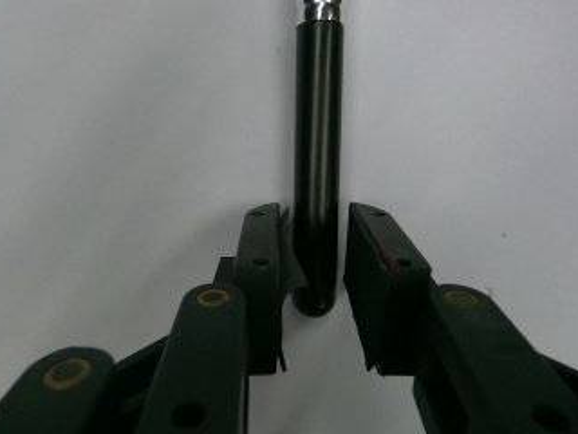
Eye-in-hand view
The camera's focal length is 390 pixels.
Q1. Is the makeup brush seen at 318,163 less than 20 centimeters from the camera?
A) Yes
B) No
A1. A

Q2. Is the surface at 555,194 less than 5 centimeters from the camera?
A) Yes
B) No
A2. B

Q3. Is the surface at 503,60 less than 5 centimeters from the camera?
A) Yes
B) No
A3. B

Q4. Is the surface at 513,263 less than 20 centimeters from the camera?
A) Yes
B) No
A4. A

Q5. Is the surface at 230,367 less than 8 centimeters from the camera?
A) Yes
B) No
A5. A

